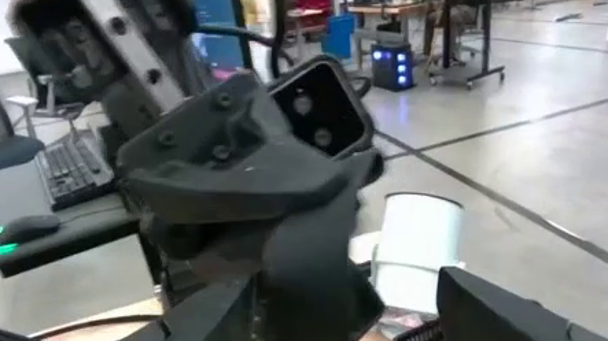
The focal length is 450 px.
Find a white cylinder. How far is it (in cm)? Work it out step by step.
Pixel: (419, 249)
Endpoints: (405, 310), (434, 195)
Size in pixels = √((434 − 405)² + (310 − 195)²) = 119 px
Physical size ≈ 15.4 cm
Distance = focal length × physical size ÷ size in pixels = 450 × 15.4 ÷ 119 = 58.2 cm
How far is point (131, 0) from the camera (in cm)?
16.8
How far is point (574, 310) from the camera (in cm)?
177.4
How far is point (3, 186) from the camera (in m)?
1.16
